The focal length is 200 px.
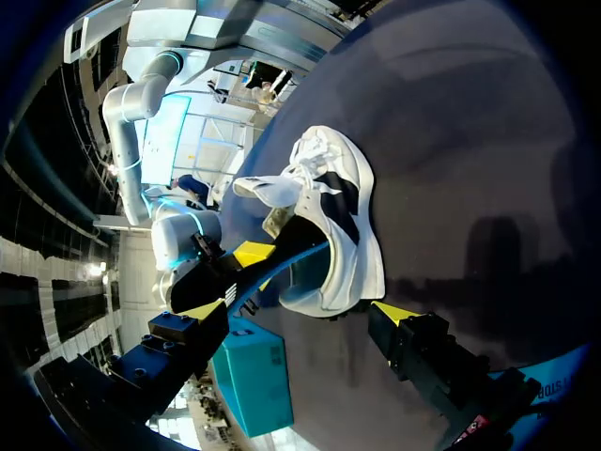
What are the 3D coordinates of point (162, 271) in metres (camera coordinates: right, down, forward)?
(-0.260, 0.078, 0.310)

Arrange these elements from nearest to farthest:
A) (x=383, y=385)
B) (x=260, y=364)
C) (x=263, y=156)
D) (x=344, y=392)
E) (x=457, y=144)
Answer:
(x=457, y=144)
(x=383, y=385)
(x=344, y=392)
(x=260, y=364)
(x=263, y=156)

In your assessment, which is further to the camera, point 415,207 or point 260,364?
point 260,364

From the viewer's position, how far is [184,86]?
2.18 m

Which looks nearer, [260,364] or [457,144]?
[457,144]

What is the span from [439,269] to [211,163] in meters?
4.55

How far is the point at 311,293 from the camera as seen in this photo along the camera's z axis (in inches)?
7.84

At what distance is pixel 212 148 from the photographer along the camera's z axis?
138.11 inches

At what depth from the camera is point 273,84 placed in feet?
6.18

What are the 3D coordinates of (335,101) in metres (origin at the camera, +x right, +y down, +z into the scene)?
(0.071, -0.251, 0.322)

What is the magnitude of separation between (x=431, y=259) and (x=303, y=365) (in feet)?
1.10

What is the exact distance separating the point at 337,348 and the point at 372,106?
0.39 meters

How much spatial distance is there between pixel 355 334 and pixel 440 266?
16.0 centimetres

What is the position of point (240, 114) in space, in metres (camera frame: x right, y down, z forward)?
(-1.044, -2.088, 3.030)

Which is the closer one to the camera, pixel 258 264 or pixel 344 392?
pixel 258 264

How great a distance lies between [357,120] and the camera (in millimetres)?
279

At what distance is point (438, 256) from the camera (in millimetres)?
173

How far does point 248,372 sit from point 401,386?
0.33 m

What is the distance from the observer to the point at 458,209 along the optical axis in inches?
6.11

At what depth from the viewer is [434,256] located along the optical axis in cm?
17.7

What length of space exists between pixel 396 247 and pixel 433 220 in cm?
5.8

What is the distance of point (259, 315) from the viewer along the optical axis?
550 mm

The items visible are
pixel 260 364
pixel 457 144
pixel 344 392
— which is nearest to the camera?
pixel 457 144
